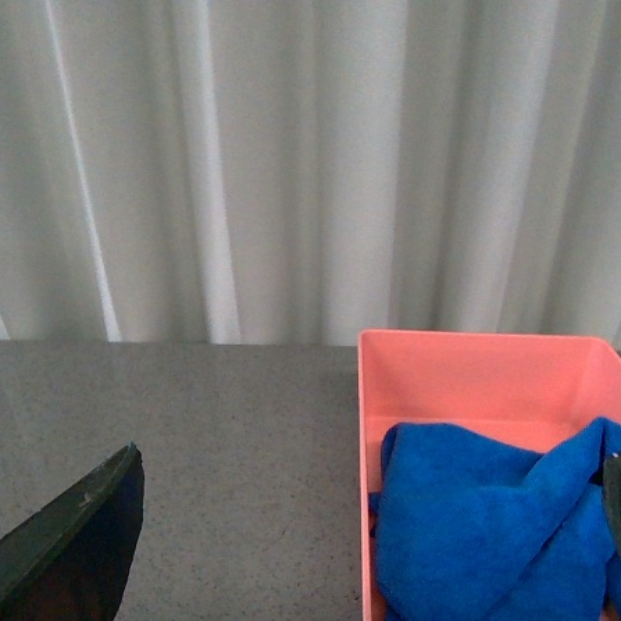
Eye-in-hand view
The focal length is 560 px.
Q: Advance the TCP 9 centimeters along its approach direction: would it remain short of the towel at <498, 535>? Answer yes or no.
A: yes
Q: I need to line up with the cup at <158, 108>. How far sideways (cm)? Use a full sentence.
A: I can't find the cup in this picture.
